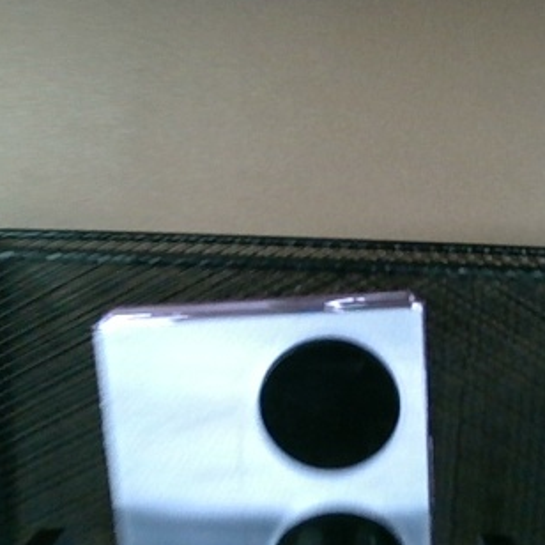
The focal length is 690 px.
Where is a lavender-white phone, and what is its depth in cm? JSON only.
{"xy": [266, 476], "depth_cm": 15.7}
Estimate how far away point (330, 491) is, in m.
0.16
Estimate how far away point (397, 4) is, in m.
0.22
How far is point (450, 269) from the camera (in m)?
0.23
